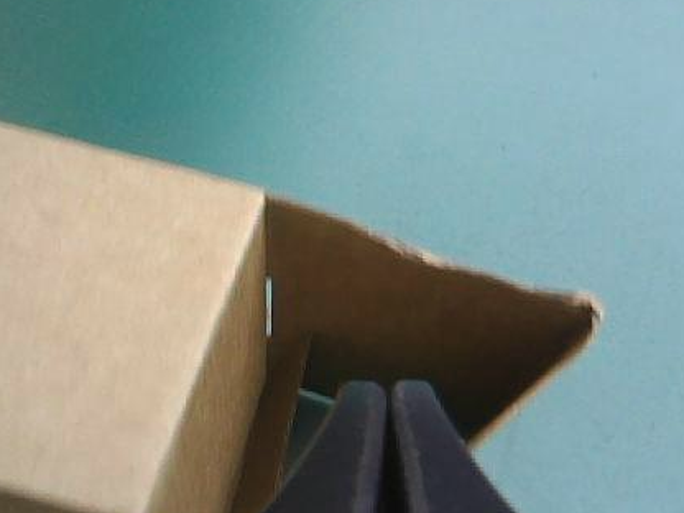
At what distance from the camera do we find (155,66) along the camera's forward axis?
47.3cm

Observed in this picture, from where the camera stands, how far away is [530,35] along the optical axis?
51.4cm

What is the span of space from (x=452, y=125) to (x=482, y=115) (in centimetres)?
2.1

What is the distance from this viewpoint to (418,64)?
49.4 cm

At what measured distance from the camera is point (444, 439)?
0.326 ft

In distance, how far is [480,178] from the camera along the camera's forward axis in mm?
464

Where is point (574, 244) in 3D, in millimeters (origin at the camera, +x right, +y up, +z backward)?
(131, 7, -452)

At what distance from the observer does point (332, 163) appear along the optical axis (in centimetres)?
45.7

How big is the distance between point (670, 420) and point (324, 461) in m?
0.366

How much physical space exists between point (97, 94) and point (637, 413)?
0.338 metres

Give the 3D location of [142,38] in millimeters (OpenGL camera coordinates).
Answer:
(-117, 128, -480)

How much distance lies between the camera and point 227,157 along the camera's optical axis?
17.81 inches

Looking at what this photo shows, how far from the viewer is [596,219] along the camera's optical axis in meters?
0.460

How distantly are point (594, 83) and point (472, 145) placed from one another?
9.8 cm
